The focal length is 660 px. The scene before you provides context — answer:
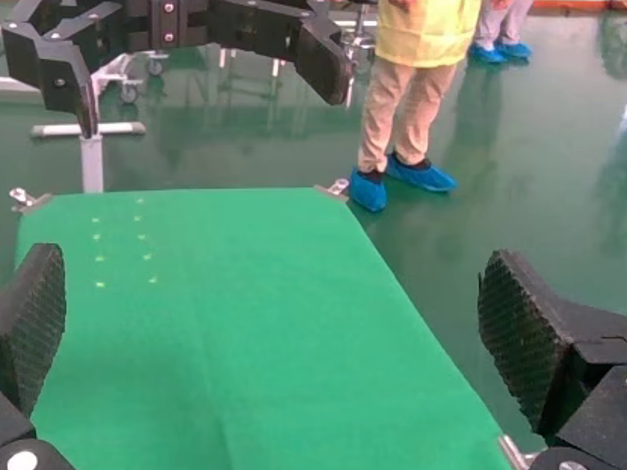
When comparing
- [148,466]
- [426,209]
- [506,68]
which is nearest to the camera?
[148,466]

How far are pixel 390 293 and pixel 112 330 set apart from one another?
450 millimetres

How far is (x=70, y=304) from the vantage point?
1.034 meters

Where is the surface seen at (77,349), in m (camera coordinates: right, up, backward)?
(-0.352, -0.172, -0.950)

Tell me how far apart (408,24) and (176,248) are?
4.492 feet

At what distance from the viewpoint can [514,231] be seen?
112.20 inches

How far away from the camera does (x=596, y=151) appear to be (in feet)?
11.584

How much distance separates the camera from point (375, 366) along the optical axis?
95.8cm

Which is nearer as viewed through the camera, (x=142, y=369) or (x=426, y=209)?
(x=142, y=369)

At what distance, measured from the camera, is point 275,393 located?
0.903 meters

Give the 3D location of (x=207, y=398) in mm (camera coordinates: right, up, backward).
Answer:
(-145, -222, -887)

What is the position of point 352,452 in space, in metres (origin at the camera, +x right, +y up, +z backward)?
(0.046, -0.270, -0.828)

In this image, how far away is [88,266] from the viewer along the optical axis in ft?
3.675

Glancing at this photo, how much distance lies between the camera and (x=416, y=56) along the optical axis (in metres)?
2.269

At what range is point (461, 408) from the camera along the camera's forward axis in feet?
2.964

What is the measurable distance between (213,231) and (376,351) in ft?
1.350

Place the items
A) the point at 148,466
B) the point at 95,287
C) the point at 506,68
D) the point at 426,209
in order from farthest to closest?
the point at 506,68
the point at 426,209
the point at 95,287
the point at 148,466

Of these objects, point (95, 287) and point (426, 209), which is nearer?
point (95, 287)

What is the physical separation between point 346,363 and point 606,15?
5570 millimetres

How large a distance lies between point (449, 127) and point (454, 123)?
0.072 meters

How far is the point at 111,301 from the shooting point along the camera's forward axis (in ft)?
3.426

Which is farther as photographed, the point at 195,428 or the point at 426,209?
the point at 426,209

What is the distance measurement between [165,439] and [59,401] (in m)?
0.164
